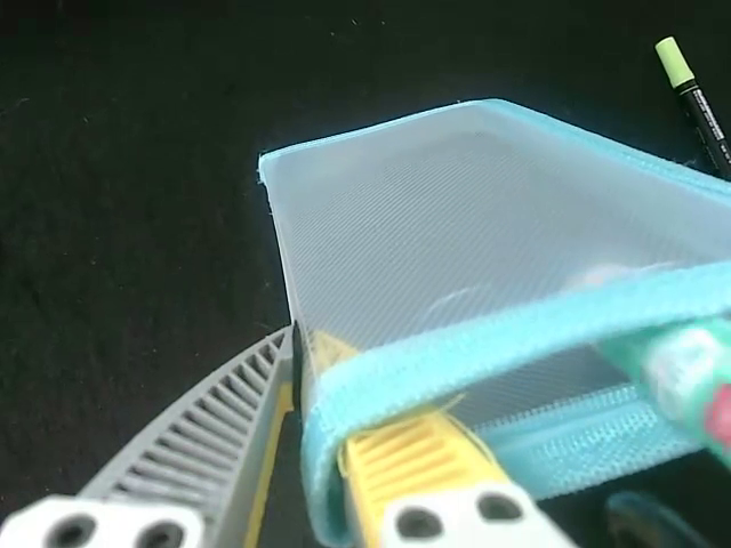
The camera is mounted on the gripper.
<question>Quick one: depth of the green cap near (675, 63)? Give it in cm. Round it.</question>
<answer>That's 27 cm.</answer>
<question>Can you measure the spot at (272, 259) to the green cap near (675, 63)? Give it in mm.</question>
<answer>About 235 mm.</answer>
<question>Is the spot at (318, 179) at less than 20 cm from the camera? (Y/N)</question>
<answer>N.</answer>
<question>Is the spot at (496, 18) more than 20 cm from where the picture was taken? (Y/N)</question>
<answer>Y.</answer>
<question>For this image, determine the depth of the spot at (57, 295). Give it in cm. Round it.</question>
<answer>Roughly 28 cm from the viewpoint.</answer>
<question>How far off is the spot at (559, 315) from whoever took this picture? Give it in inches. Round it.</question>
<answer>The camera is 4 in from the spot at (559, 315).</answer>
